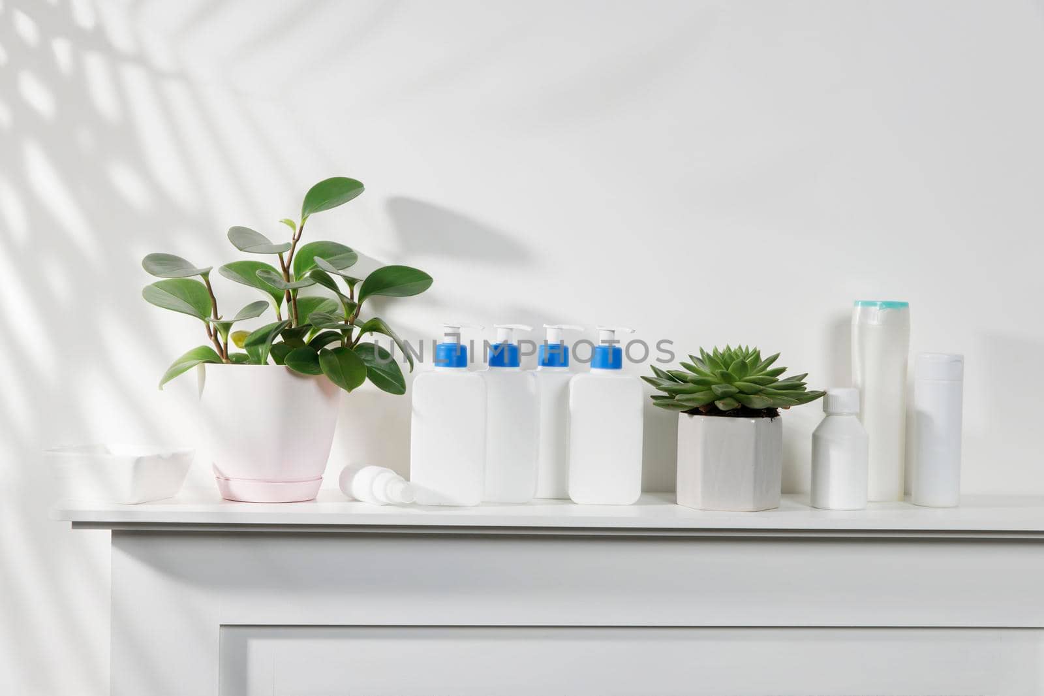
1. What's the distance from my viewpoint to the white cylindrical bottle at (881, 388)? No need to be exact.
99 centimeters
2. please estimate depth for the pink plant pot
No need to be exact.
90 centimeters
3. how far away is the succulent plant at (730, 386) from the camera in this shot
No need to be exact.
92 centimeters
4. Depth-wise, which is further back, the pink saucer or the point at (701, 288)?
The point at (701, 288)
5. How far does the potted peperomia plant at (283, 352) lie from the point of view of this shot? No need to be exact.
92 centimeters
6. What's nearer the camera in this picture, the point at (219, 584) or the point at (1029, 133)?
The point at (219, 584)
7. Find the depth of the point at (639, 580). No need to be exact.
90 centimeters
